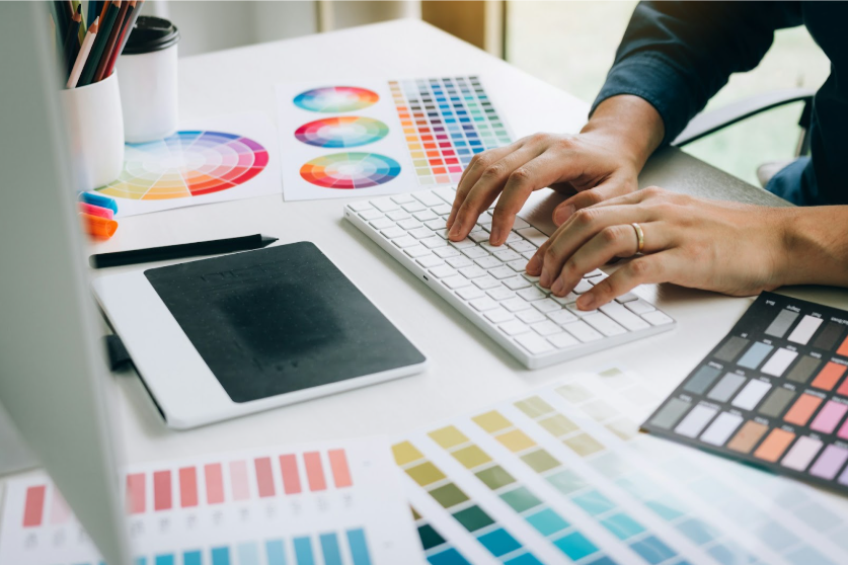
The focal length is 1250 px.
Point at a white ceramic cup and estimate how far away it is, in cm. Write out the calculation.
Position in the image: (95, 131)
Edge pixels: (93, 83), (98, 187)
Size in pixels = √((98 - 93)² + (187 - 83)²) = 104 px
Actual size ≈ 8.9 cm
Depth = focal length · actual size / size in pixels = 1250 · 8.9 / 104 = 107.0 cm
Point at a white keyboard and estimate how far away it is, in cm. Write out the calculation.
Position in the image: (499, 279)
Edge pixels: (351, 204), (651, 334)
Size in pixels = √((651 - 351)² + (334 - 204)²) = 327 px
Actual size ≈ 24.2 cm
Depth = focal length · actual size / size in pixels = 1250 · 24.2 / 327 = 92.5 cm
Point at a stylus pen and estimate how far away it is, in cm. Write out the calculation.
Position in the image: (181, 250)
Edge pixels: (90, 262), (275, 240)
Size in pixels = √((275 - 90)² + (262 - 240)²) = 186 px
Actual size ≈ 14.4 cm
Depth = focal length · actual size / size in pixels = 1250 · 14.4 / 186 = 96.8 cm
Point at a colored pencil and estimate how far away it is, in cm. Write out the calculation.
Position in the image: (83, 54)
Edge pixels: (70, 87), (98, 17)
Size in pixels = √((98 - 70)² + (87 - 17)²) = 75 px
Actual size ≈ 6.1 cm
Depth = focal length · actual size / size in pixels = 1250 · 6.1 / 75 = 101.7 cm
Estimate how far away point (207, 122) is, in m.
1.23
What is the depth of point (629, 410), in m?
0.82
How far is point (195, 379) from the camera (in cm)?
82.7
